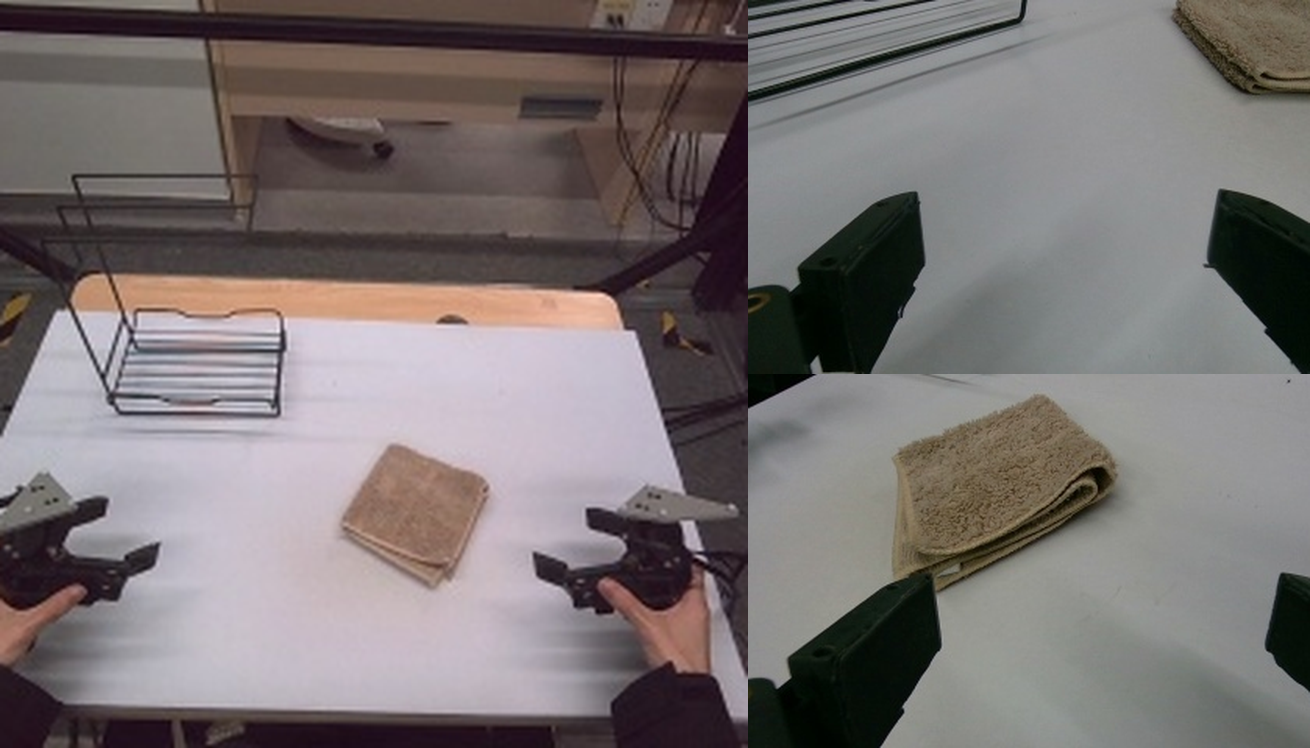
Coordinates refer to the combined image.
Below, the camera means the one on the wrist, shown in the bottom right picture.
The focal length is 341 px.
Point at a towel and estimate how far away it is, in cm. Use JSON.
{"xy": [998, 483], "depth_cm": 20.5}
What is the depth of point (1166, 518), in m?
0.18
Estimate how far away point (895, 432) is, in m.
0.33
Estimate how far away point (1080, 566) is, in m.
0.17
